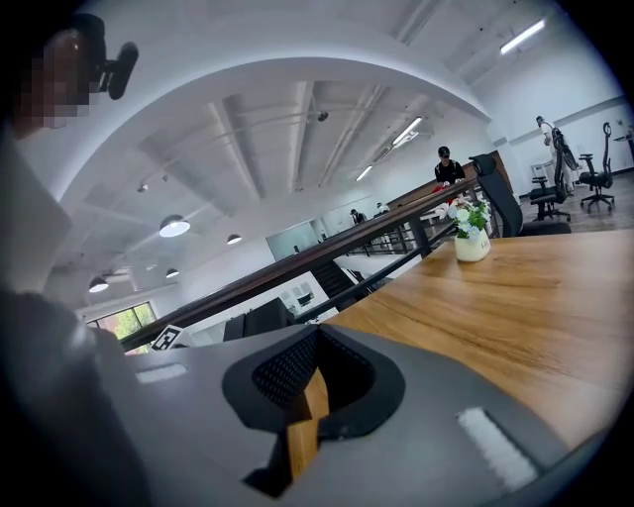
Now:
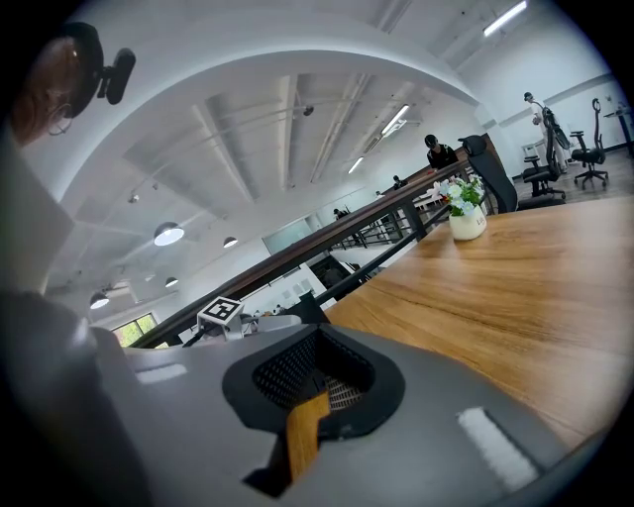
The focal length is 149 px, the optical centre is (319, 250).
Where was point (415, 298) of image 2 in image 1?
[416, 316]
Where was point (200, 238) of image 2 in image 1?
[204, 231]
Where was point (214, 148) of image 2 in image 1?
[226, 145]
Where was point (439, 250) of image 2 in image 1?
[442, 269]
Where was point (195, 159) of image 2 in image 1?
[207, 155]
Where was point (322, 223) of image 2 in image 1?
[327, 228]
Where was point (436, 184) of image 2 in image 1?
[444, 206]
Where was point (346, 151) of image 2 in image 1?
[356, 158]
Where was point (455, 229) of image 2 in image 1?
[459, 250]
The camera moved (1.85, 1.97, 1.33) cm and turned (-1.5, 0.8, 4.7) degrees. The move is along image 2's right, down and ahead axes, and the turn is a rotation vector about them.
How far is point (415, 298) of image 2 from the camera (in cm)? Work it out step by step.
In image 1: (416, 316)
Lens distortion: too large to triangulate
Depth by eye: about 28.6 cm
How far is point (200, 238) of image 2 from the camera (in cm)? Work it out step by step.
In image 1: (204, 231)
Lens distortion: too large to triangulate
Depth by eye: about 455.0 cm
